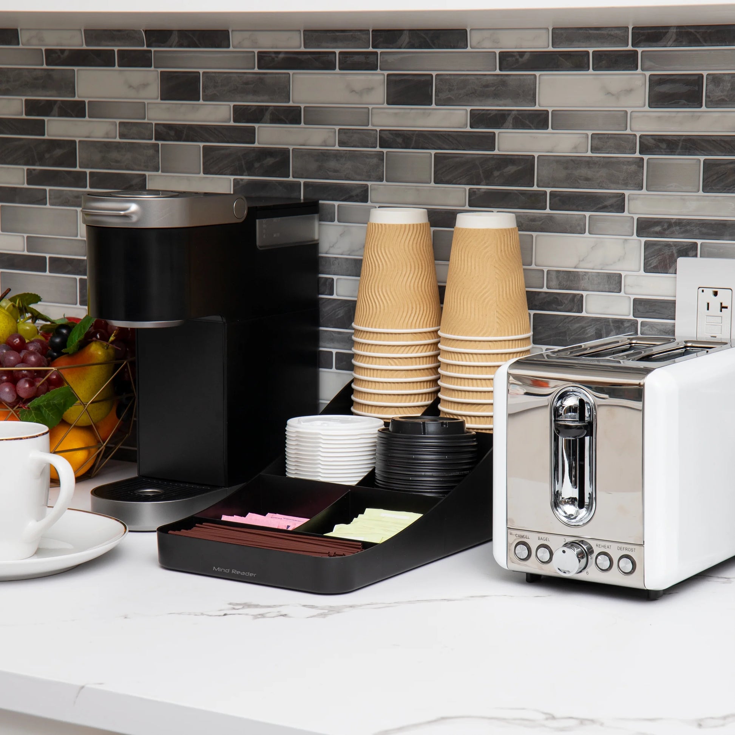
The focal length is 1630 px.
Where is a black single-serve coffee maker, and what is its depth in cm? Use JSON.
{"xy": [205, 337], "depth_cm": 150.9}
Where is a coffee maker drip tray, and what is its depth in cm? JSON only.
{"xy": [153, 501], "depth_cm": 148.1}
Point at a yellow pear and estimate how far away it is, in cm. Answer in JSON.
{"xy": [89, 381], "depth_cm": 161.6}
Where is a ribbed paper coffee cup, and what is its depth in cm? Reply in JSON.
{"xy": [485, 278], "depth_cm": 150.9}
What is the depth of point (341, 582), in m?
1.31
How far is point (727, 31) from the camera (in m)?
1.47
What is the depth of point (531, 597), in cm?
131.6
